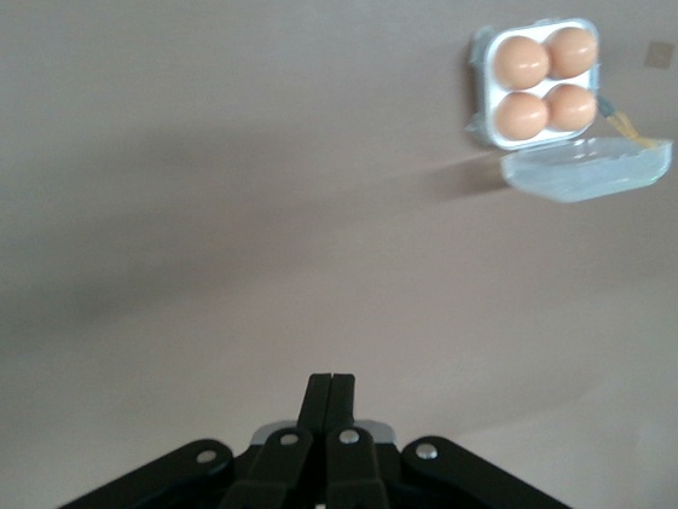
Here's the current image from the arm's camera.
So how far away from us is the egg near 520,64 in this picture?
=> 14.5 inches
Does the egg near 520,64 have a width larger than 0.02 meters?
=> Yes
